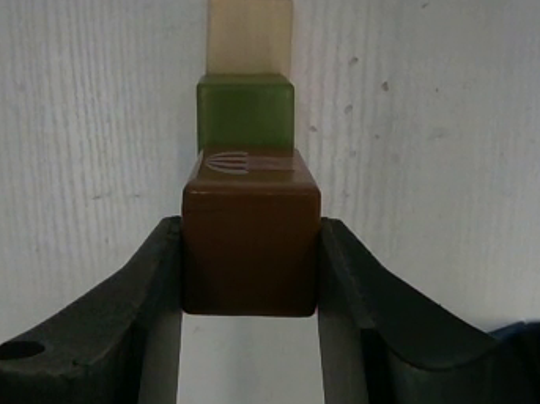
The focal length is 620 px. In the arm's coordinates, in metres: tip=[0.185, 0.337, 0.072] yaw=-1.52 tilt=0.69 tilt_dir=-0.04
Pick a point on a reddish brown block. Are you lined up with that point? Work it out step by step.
Reddish brown block: pixel (249, 250)
Spot straight below the gripper: (255, 216)
Gap right in the image ~ -0.002 m
Gap up in the image ~ -0.002 m
Image right, in the arm's axes = (cos(yaw), sin(yaw)) = (cos(-1.52), sin(-1.52)) = (0.051, -0.999)
Image up, in the arm's axes = (-sin(yaw), cos(yaw)) = (0.999, 0.051)
Move = gap right * image right + gap up * image up = -0.002 * (0.051, -0.999) + (-0.002) * (0.999, 0.051) = (-0.002, 0.002) m
Goal = tip + move = (0.185, 0.337) + (-0.002, 0.002) = (0.183, 0.339) m
Length of the move = sqrt((-0.002)**2 + 0.002**2) = 0.003 m
Lined up (within 0.02 m)? 0.003 < 0.02, so yes
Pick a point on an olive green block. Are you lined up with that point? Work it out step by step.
Olive green block: pixel (246, 113)
Spot straight below the gripper: (255, 216)
Gap right in the image ~ 0.000 m
Gap up in the image ~ 0.018 m
Image right, in the arm's axes = (cos(yaw), sin(yaw)) = (cos(-1.52), sin(-1.52)) = (0.051, -0.999)
Image up, in the arm's axes = (-sin(yaw), cos(yaw)) = (0.999, 0.051)
Move = gap right * image right + gap up * image up = 0.000 * (0.051, -0.999) + 0.018 * (0.999, 0.051) = (0.018, 0.001) m
Goal = tip + move = (0.185, 0.337) + (0.018, 0.001) = (0.203, 0.338) m
Length of the move = sqrt(0.018**2 + 0.001**2) = 0.018 m
Lined up (within 0.02 m)? 0.018 < 0.02, so yes
